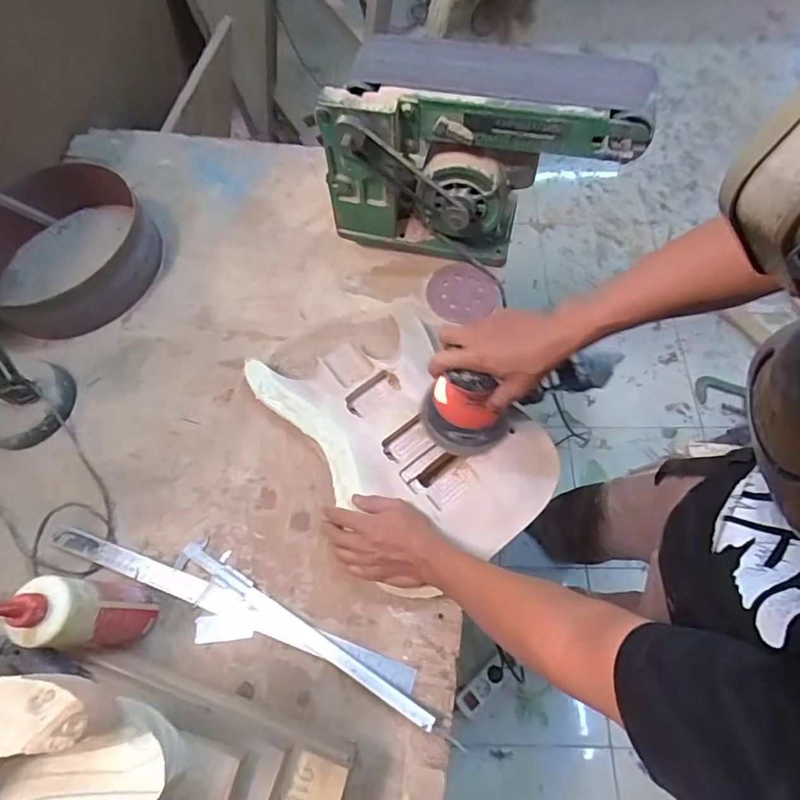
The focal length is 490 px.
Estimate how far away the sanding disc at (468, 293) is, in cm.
84.9
